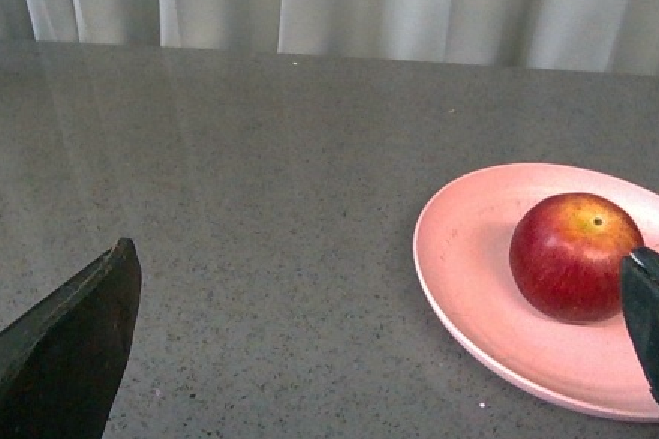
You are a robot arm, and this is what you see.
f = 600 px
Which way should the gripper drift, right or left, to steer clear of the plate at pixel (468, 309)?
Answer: left
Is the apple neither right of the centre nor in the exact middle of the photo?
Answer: no
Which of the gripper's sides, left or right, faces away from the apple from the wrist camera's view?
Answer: left
